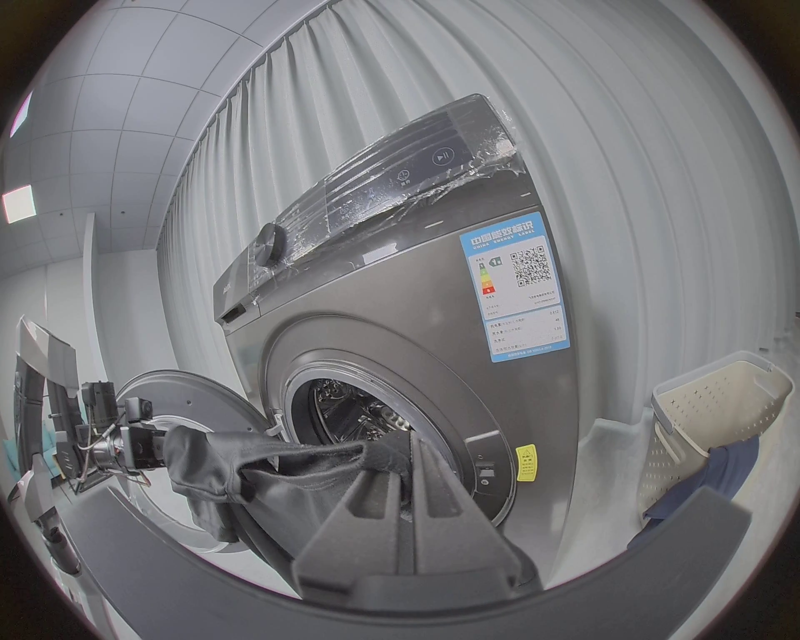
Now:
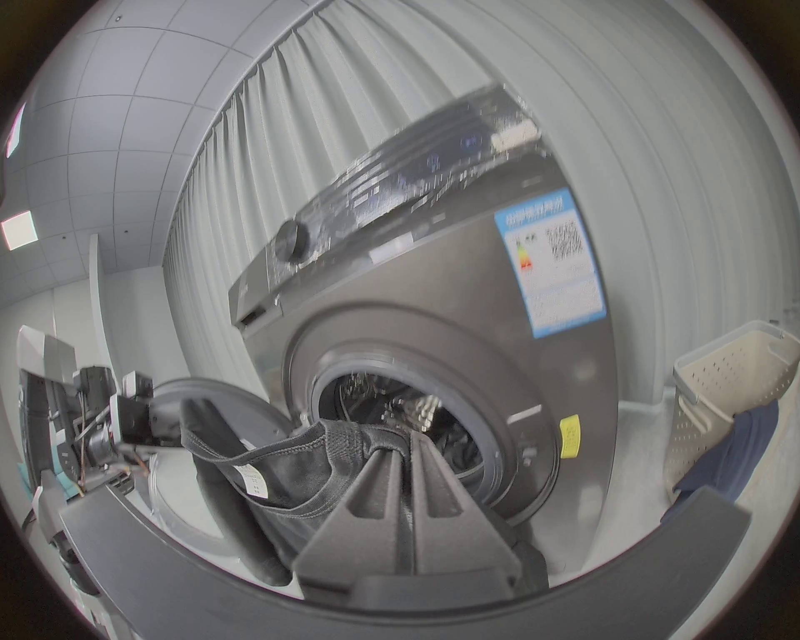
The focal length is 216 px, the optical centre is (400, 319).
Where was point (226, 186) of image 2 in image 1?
[224, 175]
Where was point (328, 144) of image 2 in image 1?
[327, 142]
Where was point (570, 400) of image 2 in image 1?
[527, 427]
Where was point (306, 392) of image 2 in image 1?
[280, 393]
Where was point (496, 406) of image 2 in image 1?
[454, 427]
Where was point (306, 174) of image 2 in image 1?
[304, 170]
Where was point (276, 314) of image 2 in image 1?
[254, 314]
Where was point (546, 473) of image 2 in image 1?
[504, 495]
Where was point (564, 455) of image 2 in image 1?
[521, 479]
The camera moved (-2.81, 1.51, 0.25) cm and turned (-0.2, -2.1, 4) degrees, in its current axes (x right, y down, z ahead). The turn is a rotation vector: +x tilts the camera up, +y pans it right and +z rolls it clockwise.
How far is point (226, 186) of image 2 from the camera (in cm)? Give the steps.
Same point in image 1: (224, 175)
Lens distortion: too large to triangulate
Depth by eye ≈ 115.3 cm
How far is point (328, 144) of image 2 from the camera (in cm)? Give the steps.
Same point in image 1: (327, 142)
Lens distortion: too large to triangulate
Depth by eye ≈ 78.2 cm
